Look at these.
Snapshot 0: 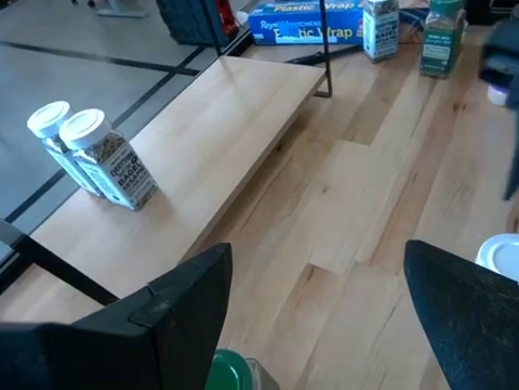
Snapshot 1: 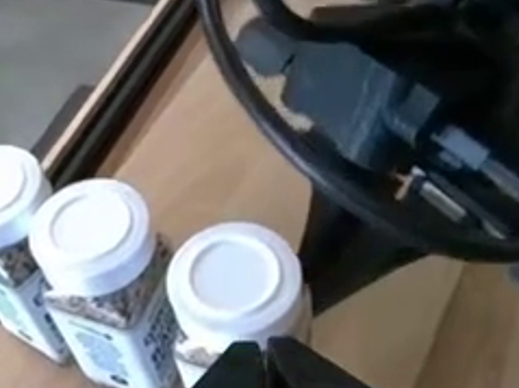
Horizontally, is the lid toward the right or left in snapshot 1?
left
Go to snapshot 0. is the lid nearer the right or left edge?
right
